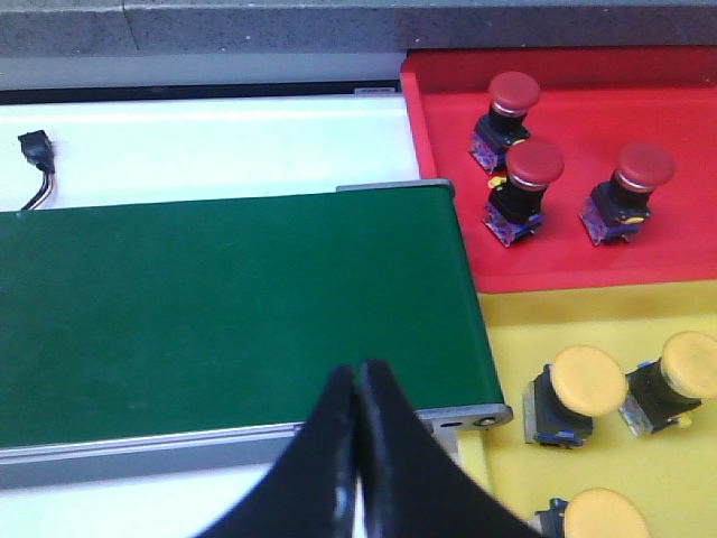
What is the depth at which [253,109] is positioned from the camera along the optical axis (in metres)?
0.504

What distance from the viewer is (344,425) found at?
0.285 feet

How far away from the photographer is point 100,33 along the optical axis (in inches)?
17.14

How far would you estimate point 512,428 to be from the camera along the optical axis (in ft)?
1.131

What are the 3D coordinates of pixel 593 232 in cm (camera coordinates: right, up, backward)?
(18.0, 1.8, -41.8)

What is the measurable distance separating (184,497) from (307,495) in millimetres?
290

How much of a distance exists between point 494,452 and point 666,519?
0.100m

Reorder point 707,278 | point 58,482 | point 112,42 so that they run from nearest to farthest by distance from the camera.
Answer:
point 58,482, point 707,278, point 112,42

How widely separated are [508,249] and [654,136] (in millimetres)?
193

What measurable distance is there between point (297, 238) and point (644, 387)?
8.82 inches

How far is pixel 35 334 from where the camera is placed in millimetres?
299

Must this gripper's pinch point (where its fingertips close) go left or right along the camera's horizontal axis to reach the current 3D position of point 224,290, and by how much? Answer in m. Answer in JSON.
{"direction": "left", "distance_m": 0.078}

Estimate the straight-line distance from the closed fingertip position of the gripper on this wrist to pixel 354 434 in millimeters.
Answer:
30

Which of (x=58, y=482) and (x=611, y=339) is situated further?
(x=611, y=339)

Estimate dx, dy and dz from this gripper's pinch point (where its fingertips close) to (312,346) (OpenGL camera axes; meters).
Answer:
(-0.026, -0.018, -0.184)

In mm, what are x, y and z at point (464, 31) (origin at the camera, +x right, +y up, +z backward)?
(90, 185, -459)

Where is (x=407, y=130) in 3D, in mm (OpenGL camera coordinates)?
(47, 112, -494)

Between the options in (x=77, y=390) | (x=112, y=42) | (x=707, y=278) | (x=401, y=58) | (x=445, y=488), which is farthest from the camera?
(x=401, y=58)

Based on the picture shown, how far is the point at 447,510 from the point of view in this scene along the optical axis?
0.212 feet

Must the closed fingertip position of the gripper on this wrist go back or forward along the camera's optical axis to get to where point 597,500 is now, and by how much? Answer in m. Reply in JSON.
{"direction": "forward", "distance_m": 0.137}

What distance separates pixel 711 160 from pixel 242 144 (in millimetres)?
402

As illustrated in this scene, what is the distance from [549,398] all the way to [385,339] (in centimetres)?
9.9

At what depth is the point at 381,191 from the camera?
361mm

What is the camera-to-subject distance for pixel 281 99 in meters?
0.513

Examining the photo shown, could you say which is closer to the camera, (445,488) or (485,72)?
(445,488)

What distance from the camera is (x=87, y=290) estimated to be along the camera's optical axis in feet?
1.033
